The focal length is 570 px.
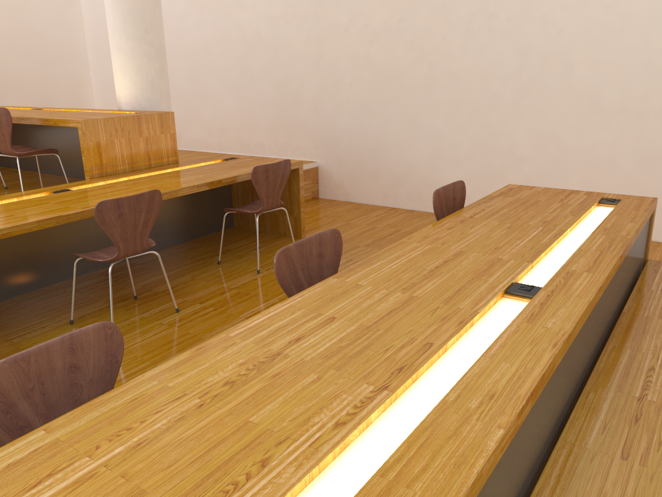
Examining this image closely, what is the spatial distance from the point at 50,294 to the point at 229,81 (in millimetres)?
3506

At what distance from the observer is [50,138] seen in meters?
5.21

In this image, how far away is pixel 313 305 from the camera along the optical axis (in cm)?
166

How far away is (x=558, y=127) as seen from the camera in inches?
174

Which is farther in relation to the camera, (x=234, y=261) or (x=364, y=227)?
(x=364, y=227)

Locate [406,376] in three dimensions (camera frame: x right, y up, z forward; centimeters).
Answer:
(17, -28, 127)

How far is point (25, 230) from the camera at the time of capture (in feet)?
8.78

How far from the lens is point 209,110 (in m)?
6.48

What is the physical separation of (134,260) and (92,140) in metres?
0.86

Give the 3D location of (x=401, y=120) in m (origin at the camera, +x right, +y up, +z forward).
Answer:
(0.64, 1.15, 5.16)

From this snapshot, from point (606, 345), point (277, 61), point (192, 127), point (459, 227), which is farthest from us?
point (192, 127)

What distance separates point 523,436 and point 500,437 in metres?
0.24

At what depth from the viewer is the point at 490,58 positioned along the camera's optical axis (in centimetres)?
458

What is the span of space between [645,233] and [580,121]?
1811 millimetres

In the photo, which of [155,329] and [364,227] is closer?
[155,329]

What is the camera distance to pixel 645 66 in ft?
13.1

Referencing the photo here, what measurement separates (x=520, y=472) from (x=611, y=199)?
2.04m

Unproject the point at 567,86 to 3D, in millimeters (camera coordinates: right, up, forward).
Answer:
(1776, 1217, 4308)

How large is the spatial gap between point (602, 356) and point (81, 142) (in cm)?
325

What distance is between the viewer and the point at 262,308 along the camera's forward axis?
3.18 meters

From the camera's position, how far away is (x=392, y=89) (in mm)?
5134

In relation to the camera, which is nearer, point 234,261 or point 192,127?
point 234,261

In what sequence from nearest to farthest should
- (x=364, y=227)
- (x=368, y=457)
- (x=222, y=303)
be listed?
(x=368, y=457) < (x=222, y=303) < (x=364, y=227)
